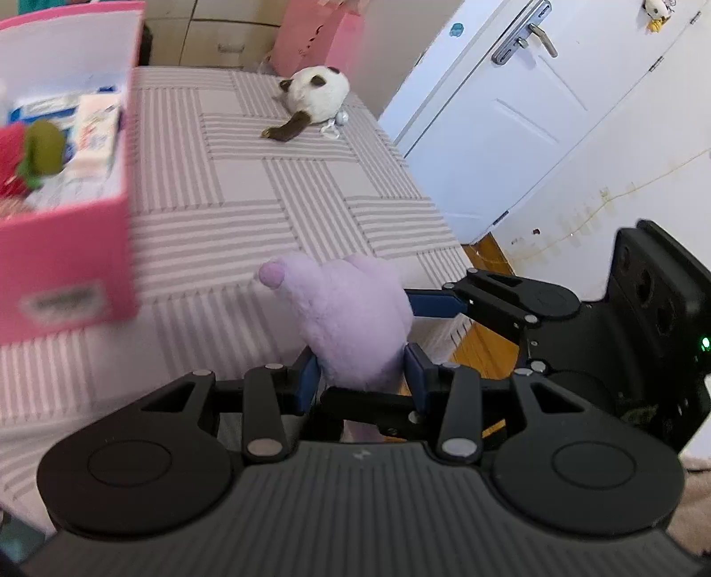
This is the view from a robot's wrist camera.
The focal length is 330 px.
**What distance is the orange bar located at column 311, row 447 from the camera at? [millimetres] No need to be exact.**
no orange bar in view

**is there a white door here
Reply YES or NO.**
YES

**Estimate the camera's range to point column 507, row 214. [millimetres] No need to be exact.**
1460

**Now determine: point column 503, row 306 or point column 636, row 329, which is farther from the camera?**
point column 503, row 306

